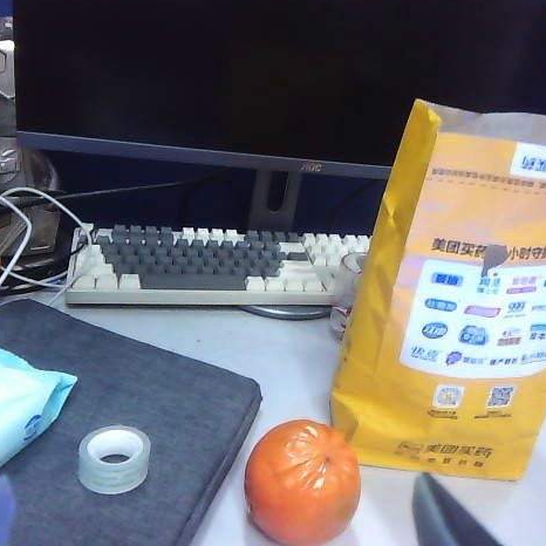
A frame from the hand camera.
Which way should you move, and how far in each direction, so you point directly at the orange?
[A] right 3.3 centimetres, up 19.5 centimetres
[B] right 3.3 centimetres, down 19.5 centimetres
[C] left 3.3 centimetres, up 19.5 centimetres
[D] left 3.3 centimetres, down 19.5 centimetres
[B]
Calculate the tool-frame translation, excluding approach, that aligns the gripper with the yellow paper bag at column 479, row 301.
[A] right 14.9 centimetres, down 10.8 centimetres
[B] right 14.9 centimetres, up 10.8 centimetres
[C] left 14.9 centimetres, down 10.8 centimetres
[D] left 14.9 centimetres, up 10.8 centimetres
[A]
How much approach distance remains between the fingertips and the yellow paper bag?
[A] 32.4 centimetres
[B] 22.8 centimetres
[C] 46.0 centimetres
[B]
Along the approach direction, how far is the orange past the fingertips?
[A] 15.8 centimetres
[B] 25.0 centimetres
[A]
